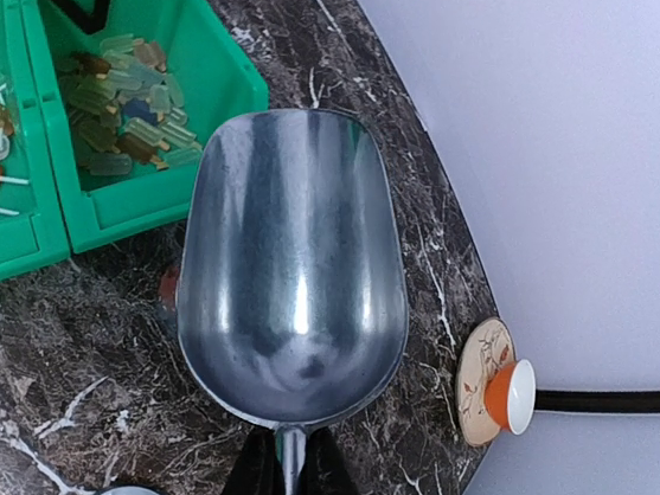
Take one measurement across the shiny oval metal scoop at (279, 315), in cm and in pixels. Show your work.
Physical size ≈ 5.7 cm
Endpoints: (177, 320), (407, 311)
Apparent size = √((407 - 177)² + (320 - 311)²) = 230 px
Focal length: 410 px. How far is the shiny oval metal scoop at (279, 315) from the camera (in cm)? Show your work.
Distance from the camera = focal length × physical size / apparent size = 410 × 5.7 / 230 = 10.2 cm
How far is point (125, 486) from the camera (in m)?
0.258
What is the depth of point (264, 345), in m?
0.091
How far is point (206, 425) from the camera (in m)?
0.308
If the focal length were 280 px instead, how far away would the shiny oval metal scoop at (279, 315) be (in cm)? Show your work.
Distance from the camera = focal length × physical size / apparent size = 280 × 5.7 / 230 = 6.9 cm
